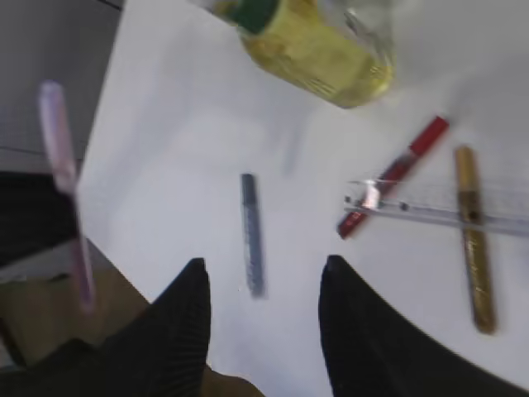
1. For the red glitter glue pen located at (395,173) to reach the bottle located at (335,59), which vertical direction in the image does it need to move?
up
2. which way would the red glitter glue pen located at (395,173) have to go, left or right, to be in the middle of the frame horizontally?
left
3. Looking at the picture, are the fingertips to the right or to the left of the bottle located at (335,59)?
left
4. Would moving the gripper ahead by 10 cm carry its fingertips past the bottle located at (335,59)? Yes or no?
No.
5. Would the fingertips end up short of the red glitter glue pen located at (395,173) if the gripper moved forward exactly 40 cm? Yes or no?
No.
